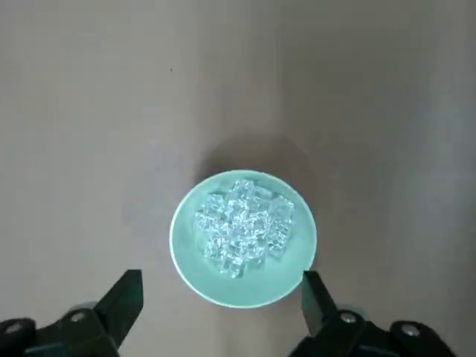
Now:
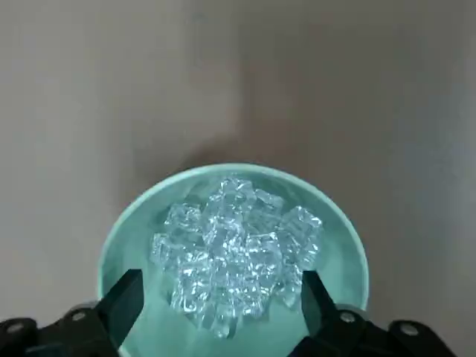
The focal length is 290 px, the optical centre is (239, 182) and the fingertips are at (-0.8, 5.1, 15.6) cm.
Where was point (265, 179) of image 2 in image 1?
[260, 179]
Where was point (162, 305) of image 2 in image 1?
[199, 255]
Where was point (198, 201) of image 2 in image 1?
[222, 191]
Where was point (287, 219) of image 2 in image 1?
[274, 202]
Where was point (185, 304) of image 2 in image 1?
[213, 255]
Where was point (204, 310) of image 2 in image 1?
[224, 259]
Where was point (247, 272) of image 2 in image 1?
[250, 235]
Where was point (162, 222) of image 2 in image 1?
[201, 204]
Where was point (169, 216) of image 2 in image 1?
[206, 200]
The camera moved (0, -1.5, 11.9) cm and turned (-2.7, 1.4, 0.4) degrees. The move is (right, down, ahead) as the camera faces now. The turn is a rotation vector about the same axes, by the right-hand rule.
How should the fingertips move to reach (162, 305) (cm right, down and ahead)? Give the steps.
In image 1: (199, 255)
Lens distortion: small
Corrected for the turn = (199, 255) rotated by (2.7, -1.4, -0.4) degrees = (193, 241)
Parallax in y = 241 - 305 = -64 px
Pixels from centre = 241 - 182 = 59 px
Depth = (focal length · move down - pixels from centre · move ahead) / parallax = (290 · (-1.5) - 59 · 11.9) / (-64) = (-435 - 702.1) / (-64) = -1137.1 / (-64) = 17.8 cm
Right of the camera = (x - centre x) · depth / focal length = (162 - 239) · 17.8 / 290 = -4.7 cm
Down from the camera = (y - centre y) · depth / focal length = (305 - 182) · 17.8 / 290 = 7.5 cm
Offset = (right, down, depth) - fingertips = (-4.7, 7.5, 17.8) - (-0.8, 5.1, 15.6) = (-3.9, 2.4, 2.2) cm
Between the fingers? no
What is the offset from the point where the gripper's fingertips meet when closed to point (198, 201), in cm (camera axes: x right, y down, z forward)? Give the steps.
In image 1: (222, 191)
Lens distortion: small
Corrected for the turn = (222, 191) rotated by (2.7, -1.4, -0.4) degrees = (215, 177)
Parallax in y = 177 - 201 = -24 px
Pixels from centre = 177 - 182 = -5 px
Depth = (focal length · move down - pixels from centre · move ahead) / parallax = (290 · (-1.5) - (-5) · 11.9) / (-24) = (-435 - (-59.5)) / (-24) = -375.5 / (-24) = 15.6 cm
Right of the camera = (x - centre x) · depth / focal length = (198 - 239) · 15.6 / 290 = -2.2 cm
Down from the camera = (y - centre y) · depth / focal length = (201 - 182) · 15.6 / 290 = 1.0 cm
Offset = (right, down, depth) - fingertips = (-2.2, 1.0, 15.6) - (-0.8, 5.1, 15.6) = (-1.4, -4.1, 0.0) cm
Between the fingers? no
